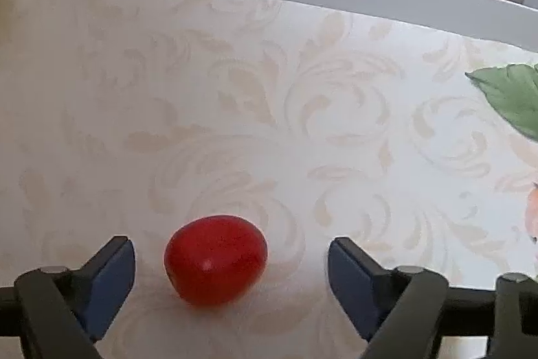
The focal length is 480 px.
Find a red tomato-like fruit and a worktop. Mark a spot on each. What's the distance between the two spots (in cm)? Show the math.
Red tomato-like fruit: pixel (214, 260), depth ≈ 15.2 cm
Worktop: pixel (286, 96), depth ≈ 22.9 cm
Difference in the image plane ≈ 6.7 cm
Depth difference = 22.9 − 15.2 = 7.7 cm
Distance = √(difference in the image plane² + depth difference²) = √(6.7² + 7.7²) = 10.2 cm
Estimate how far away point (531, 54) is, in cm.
22.1
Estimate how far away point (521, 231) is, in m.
0.170
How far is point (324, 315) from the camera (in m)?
0.158
